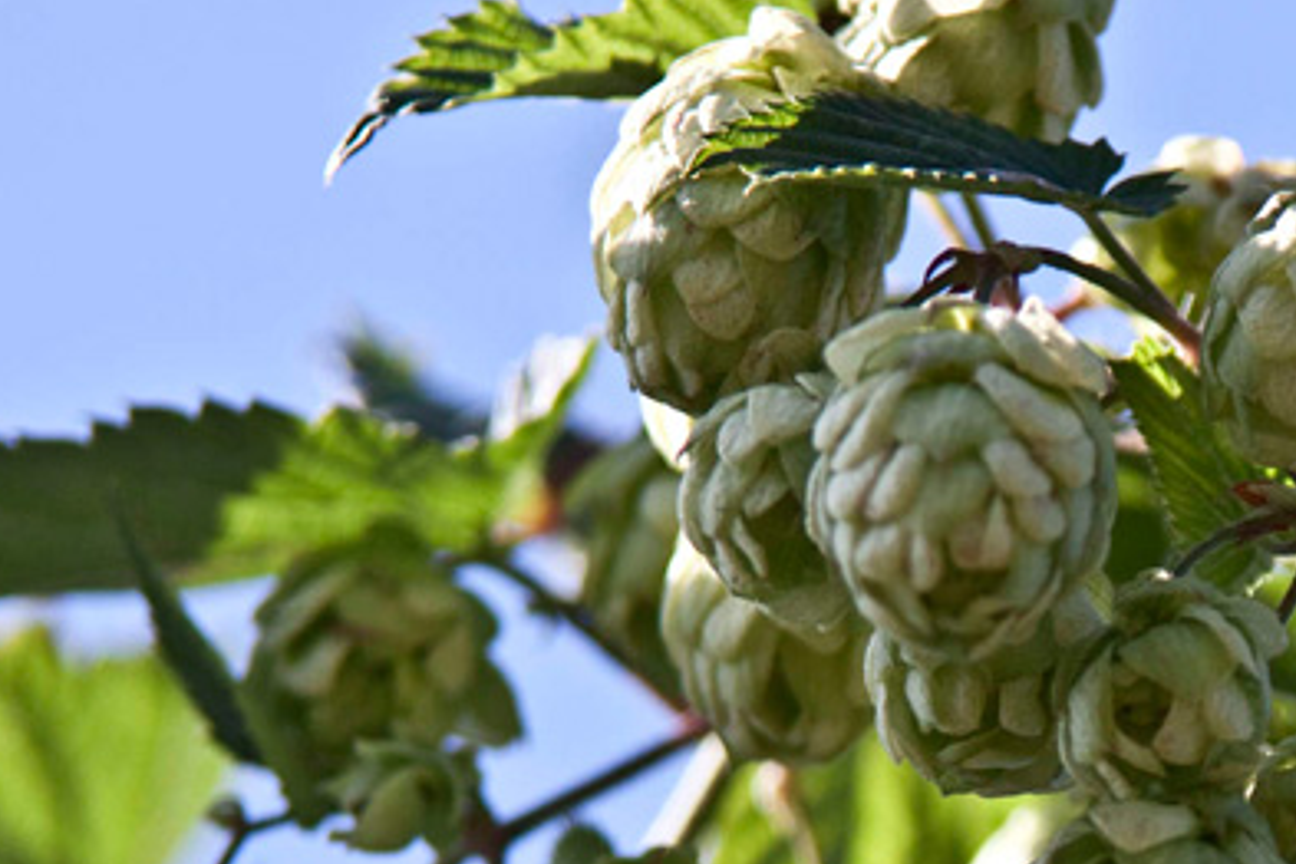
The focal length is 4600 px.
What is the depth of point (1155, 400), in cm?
38.7
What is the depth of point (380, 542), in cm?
46.6
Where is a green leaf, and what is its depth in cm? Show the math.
Location: (928, 153)
Edge pixels: (704, 143), (1175, 186)
Size in the image = sqrt((1175 - 704)**2 + (186 - 143)**2) = 473 px
Physical size ~ 3.7 cm
Distance = focal length * physical size / size in the image = 4600 * 3.7 / 473 = 36.0 cm
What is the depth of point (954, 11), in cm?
38.7
